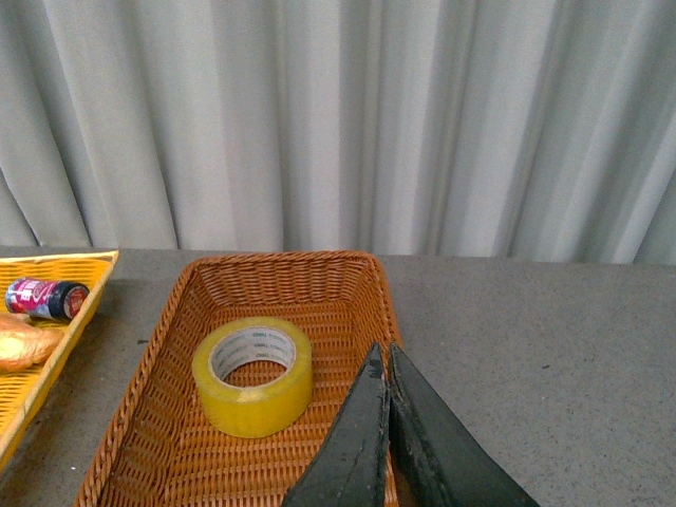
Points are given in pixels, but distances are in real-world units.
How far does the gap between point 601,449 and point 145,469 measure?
40.5 cm

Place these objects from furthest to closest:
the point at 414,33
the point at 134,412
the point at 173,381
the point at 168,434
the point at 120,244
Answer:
the point at 120,244, the point at 414,33, the point at 173,381, the point at 168,434, the point at 134,412

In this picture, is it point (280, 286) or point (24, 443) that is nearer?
point (24, 443)

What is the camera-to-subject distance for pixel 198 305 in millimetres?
510

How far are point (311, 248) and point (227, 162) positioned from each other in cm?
19.9

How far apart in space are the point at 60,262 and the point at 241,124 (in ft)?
0.98

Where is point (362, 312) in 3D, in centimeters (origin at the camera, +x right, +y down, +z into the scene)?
(3.0, 6.5, 51.4)

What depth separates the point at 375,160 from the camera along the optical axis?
647 mm

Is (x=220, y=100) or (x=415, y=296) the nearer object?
(x=220, y=100)

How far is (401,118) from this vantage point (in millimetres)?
594

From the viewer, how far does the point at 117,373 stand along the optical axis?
0.46m

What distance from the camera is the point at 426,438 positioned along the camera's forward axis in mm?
68

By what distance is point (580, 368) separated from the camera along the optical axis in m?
0.48

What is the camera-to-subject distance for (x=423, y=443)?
0.07 meters

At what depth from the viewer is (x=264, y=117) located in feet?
1.88

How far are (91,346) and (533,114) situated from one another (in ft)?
2.12

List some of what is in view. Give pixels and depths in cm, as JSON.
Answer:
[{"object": "basket", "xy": [160, 423], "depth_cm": 37.1}]

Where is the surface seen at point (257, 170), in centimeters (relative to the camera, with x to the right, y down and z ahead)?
(-11.7, -12.7, 60.8)
